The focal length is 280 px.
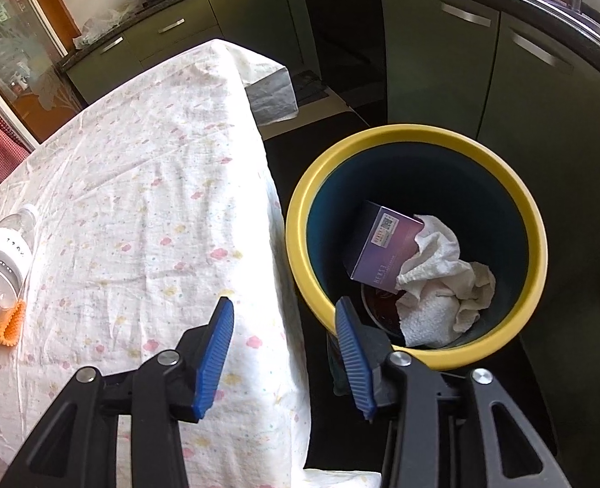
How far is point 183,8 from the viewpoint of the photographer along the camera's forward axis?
95.9cm

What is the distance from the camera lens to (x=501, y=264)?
0.761 feet

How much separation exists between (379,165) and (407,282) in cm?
12.8

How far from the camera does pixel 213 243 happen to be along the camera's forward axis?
17.9cm

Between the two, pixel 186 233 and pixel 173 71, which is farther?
pixel 173 71

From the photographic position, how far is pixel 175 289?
0.17 m

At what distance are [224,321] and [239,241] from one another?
8.1cm

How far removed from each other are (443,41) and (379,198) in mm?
488

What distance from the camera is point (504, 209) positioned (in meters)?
0.23

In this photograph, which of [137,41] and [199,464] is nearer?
[199,464]

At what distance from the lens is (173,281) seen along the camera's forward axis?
0.17 m

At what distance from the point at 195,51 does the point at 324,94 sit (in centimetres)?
123.6

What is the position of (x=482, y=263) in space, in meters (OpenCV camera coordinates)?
(0.203, 0.022, 0.267)

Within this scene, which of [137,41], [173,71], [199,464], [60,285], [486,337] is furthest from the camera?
[137,41]

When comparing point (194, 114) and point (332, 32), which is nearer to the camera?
point (194, 114)

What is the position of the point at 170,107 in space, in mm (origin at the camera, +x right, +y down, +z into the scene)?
(-160, -171, 296)

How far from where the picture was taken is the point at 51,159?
1.126 ft

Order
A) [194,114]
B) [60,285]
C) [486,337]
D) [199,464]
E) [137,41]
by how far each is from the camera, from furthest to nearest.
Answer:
[137,41]
[194,114]
[60,285]
[486,337]
[199,464]

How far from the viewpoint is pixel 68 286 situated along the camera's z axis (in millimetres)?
190

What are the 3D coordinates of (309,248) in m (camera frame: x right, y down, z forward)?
(0.008, 0.004, 0.236)

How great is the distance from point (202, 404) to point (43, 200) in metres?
0.42

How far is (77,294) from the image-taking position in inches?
7.20

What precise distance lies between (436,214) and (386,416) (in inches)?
11.65
